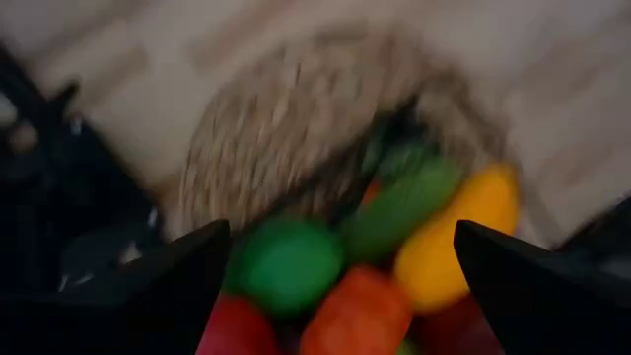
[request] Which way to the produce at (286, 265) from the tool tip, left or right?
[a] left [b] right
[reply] [a]
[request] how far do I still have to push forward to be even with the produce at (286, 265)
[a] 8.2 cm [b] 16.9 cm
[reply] [a]
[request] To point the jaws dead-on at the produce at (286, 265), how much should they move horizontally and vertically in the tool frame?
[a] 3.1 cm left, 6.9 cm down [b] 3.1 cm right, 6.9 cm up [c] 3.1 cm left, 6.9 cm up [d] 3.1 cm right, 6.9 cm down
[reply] [a]
